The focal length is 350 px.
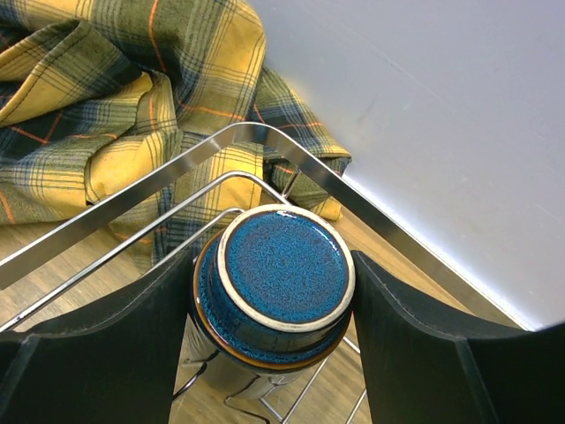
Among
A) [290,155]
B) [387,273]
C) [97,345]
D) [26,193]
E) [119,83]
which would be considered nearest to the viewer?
[97,345]

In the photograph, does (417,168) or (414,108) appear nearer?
(414,108)

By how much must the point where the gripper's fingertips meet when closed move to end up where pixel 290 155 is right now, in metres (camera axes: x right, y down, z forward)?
(0.009, -0.049, 0.027)

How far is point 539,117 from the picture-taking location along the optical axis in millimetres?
215

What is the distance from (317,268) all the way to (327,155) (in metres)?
0.18

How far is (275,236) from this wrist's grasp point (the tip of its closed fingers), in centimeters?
2.9

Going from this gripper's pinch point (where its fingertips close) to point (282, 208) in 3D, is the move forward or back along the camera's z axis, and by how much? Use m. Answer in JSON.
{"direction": "back", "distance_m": 0.019}

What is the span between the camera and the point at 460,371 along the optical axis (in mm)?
55

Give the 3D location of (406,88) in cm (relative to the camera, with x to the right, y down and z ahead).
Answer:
(9.0, -9.2, 25.5)

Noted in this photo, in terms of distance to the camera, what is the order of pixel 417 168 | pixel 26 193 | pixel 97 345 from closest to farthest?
pixel 97 345 → pixel 26 193 → pixel 417 168

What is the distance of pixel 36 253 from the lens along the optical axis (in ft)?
0.38

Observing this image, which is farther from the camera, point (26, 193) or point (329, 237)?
point (26, 193)

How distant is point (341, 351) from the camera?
0.787 ft

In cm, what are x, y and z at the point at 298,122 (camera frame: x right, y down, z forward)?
(1.2, -7.8, 29.6)

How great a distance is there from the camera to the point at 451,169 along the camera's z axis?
0.882ft

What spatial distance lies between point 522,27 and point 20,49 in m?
0.29

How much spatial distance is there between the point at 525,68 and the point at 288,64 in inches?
6.98

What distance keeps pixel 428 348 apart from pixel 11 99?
24.8 cm

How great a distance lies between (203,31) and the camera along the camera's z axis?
21.2cm

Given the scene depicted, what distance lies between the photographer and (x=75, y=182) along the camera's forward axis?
19.4 centimetres

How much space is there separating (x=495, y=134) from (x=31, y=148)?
0.31 m

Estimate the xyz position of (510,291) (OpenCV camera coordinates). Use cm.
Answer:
(19.4, 6.7, 29.5)

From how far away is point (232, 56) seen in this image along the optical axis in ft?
0.78

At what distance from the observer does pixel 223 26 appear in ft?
0.72

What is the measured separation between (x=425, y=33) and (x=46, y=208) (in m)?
0.27

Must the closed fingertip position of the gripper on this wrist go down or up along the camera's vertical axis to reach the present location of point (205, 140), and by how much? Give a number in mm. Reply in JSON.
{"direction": "up", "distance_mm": 53}
